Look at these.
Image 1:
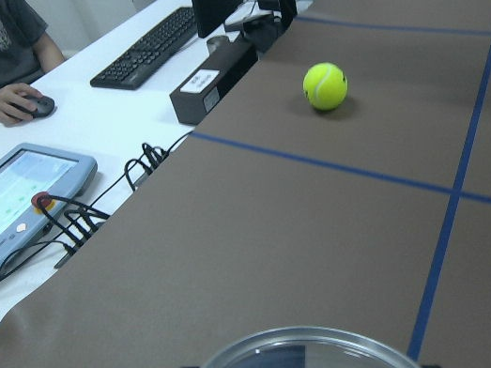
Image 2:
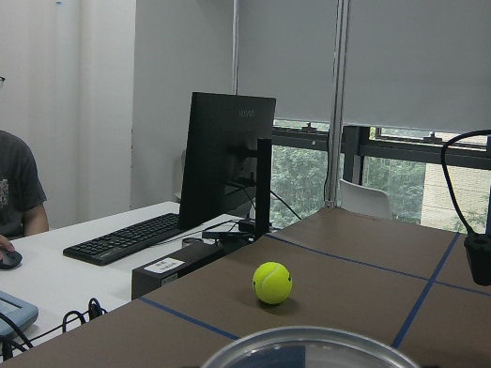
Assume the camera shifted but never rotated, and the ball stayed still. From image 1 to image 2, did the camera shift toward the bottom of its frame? no
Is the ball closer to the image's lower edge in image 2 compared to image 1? yes
